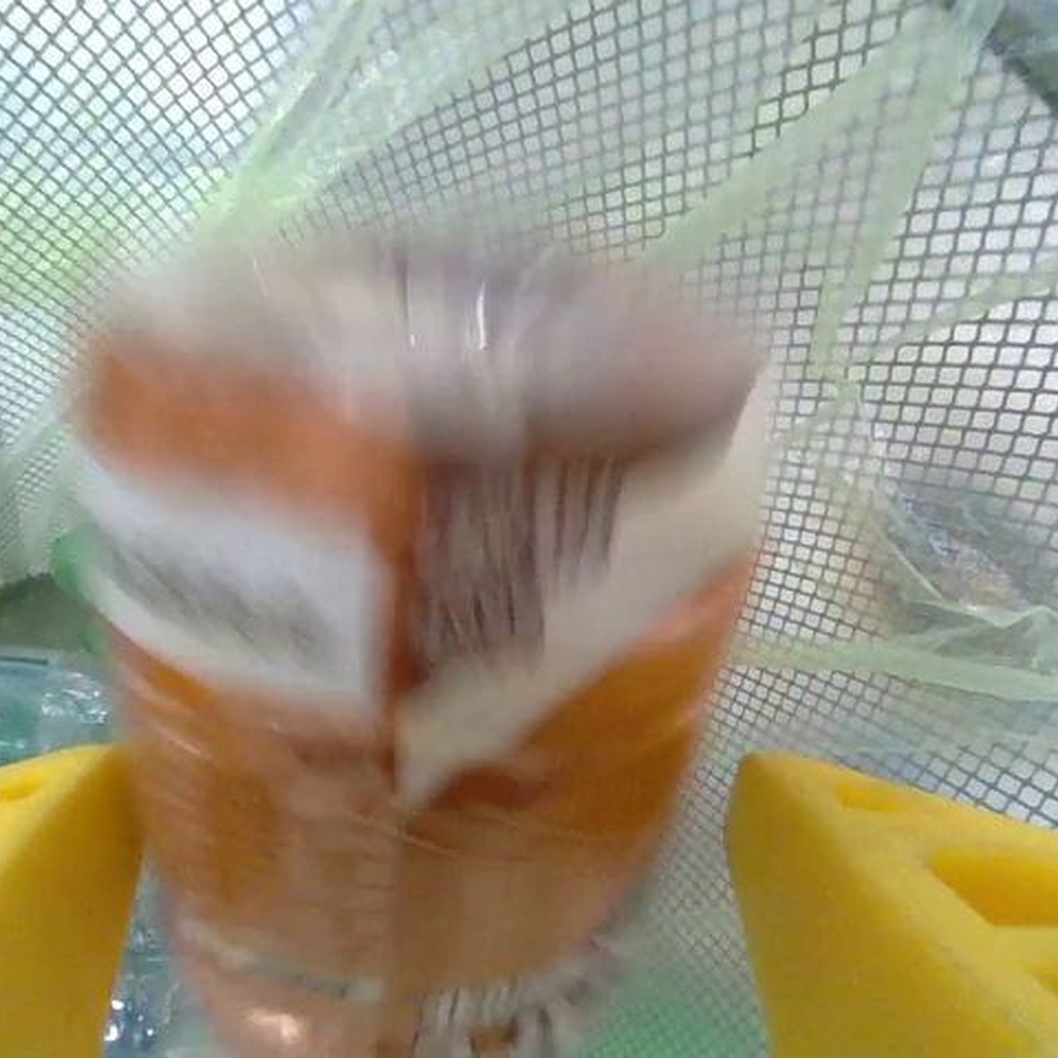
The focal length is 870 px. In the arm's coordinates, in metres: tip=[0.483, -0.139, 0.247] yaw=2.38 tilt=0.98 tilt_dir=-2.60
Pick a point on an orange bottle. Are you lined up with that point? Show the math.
Orange bottle: pixel (408, 662)
Going straight down, the gripper lands at: (435, 794)
Gap right in the image ≈ -0.012 m
Gap up in the image ≈ 0.008 m
Image right, in the arm's axes = (cos(yaw), sin(yaw)) = (cos(2.38), sin(2.38)) = (-0.724, 0.690)
Image up, in the arm's axes = (-sin(yaw), cos(yaw)) = (-0.690, -0.724)
Move = gap right × image right + gap up × image up = -0.012 × (-0.724, 0.690) + 0.008 × (-0.690, -0.724) = (0.003, -0.014) m
Target = tip + move = (0.483, -0.139) + (0.003, -0.014) = (0.486, -0.153) m
Distance to move = √(0.003² + (-0.014)²) = 0.014 m
Lined up (within 0.02 m)? 0.014 < 0.02, so yes
